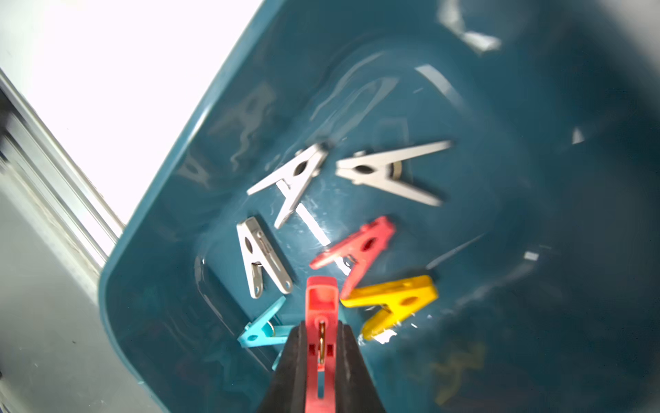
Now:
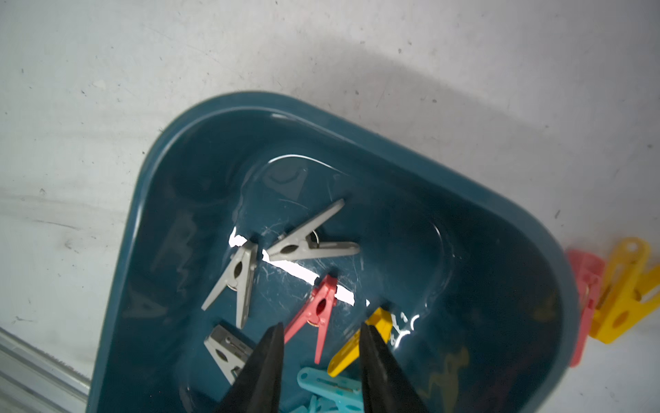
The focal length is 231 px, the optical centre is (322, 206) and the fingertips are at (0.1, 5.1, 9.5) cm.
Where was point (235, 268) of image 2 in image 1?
[297, 166]
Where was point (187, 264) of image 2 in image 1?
[255, 136]
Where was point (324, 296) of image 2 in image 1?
[375, 236]
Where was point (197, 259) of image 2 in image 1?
[263, 136]
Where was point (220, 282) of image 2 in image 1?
[276, 174]
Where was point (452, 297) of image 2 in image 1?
[510, 296]
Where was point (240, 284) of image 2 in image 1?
[296, 185]
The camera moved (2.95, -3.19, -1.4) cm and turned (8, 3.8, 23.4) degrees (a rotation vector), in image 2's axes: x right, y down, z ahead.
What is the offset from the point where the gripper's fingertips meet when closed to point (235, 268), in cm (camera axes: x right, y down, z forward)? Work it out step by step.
Match in image 1: (297, 166)
Lens distortion: small, but non-square pixels can throw off triangulation
Estimated depth ≈ 14.9 cm
Right of the camera ≈ -5.6 cm
Down from the camera ≈ 3.7 cm
Offset = (right, down, depth) - fingertips = (-5.6, 3.7, 14.9) - (0.1, 5.1, 9.5) = (-5.7, -1.4, 5.4) cm
Would the fingertips close on that exact spot? no
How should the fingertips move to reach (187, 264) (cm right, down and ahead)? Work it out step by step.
Match in image 1: (255, 136)
Lens distortion: small, but non-square pixels can throw off triangulation
Estimated depth ≈ 13.8 cm
Right of the camera ≈ -8.1 cm
Down from the camera ≈ 3.2 cm
Offset = (right, down, depth) - fingertips = (-8.1, 3.2, 13.8) - (0.1, 5.1, 9.5) = (-8.2, -1.9, 4.3) cm
Would the fingertips close on that exact spot? no
